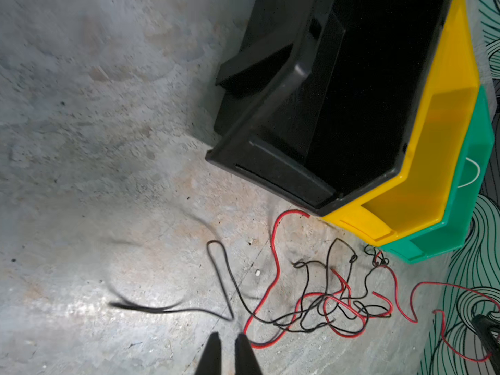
Query: Please indicate whether the robot's gripper is to the left or right of the green plastic bin @ [438, 239] in the image. Format: JSON
Result: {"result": "left"}
Query: Is the straight-line separation between the yellow bin @ [402, 207] and the gripper's fingertips at most 10 cm? Format: JSON
Result: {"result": false}
Query: In the direction the gripper is pointing, would moving 10 cm leave the fingertips short of the green plastic bin @ [438, 239]? Format: JSON
Result: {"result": true}
